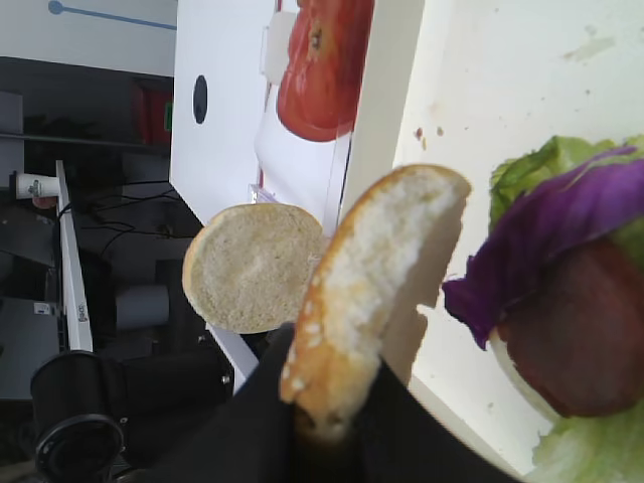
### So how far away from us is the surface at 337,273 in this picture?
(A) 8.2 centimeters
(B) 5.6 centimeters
(A) 8.2 centimeters

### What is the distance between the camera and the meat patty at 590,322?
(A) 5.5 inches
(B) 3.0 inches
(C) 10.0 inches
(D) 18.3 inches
(A) 5.5 inches

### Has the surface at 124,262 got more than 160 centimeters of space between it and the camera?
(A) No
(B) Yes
(B) Yes

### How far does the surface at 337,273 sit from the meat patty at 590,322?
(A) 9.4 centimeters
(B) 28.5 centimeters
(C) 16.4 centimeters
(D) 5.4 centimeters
(A) 9.4 centimeters

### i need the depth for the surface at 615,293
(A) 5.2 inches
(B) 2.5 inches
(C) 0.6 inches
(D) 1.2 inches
(A) 5.2 inches

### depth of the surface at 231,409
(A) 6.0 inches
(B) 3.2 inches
(B) 3.2 inches

